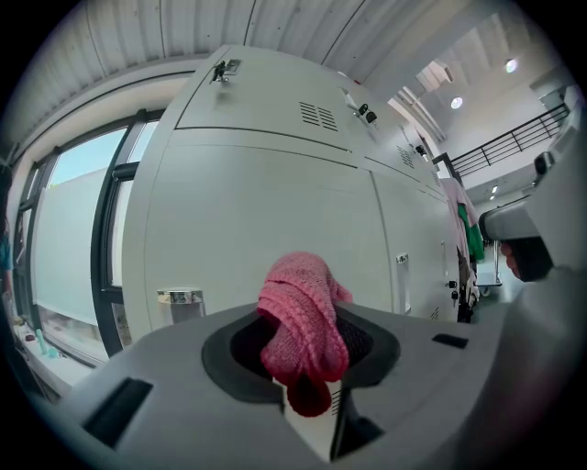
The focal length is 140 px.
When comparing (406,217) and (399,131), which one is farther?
(399,131)

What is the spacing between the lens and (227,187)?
12.5cm

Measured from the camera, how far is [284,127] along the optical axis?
0.542ft

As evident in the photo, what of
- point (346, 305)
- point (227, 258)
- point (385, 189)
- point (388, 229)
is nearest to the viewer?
point (346, 305)

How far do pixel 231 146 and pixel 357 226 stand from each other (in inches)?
7.17

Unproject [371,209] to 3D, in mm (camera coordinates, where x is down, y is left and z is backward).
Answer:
(-35, -113, -190)

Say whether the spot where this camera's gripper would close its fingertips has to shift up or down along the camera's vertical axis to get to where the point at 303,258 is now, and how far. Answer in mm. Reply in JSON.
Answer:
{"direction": "up", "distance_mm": 34}

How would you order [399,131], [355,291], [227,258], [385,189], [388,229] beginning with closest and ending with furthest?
[227,258] → [355,291] → [388,229] → [385,189] → [399,131]

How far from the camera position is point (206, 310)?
9.8 cm

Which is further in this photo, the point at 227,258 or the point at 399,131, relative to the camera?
the point at 399,131

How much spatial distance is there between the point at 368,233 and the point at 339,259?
62 mm

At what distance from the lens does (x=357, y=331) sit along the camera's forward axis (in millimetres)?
62

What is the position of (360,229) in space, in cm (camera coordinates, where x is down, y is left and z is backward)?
(-0.6, -8.7, -17.4)

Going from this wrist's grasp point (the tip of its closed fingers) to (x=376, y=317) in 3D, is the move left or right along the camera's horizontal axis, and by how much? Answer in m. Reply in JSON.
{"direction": "right", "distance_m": 0.040}

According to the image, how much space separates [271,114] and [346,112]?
0.620 ft

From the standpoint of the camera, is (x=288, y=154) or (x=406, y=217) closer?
(x=288, y=154)

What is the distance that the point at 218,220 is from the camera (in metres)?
0.12

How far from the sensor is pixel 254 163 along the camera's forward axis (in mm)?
139

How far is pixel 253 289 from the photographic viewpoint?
116 millimetres

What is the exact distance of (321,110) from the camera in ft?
0.67

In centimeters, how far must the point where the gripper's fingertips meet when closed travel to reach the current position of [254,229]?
7.5

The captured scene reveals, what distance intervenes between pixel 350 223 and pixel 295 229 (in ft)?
0.25

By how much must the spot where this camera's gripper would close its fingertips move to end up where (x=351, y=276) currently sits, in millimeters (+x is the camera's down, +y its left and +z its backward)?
(-1, -60, -46)

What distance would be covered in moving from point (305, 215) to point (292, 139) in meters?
0.11

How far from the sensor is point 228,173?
0.13 metres

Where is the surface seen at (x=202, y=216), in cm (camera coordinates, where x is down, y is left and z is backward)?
(-1.6, 8.5, -11.2)

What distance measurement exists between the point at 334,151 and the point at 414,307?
12.22 inches
